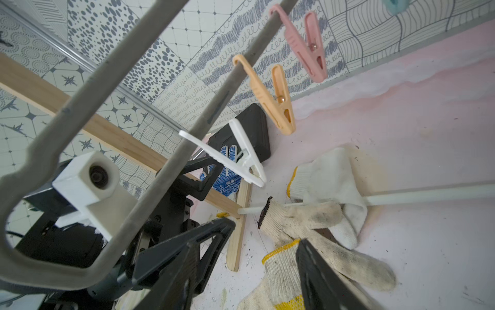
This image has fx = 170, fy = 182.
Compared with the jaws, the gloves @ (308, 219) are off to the right.
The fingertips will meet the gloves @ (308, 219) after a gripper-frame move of 100 millimetres to the right, 127 millimetres down and 141 millimetres forward.
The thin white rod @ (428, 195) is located 267 millimetres from the end effector's fingertips.
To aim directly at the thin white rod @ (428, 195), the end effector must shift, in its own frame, down.
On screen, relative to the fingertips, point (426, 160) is higher.
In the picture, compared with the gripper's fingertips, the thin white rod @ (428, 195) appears higher.
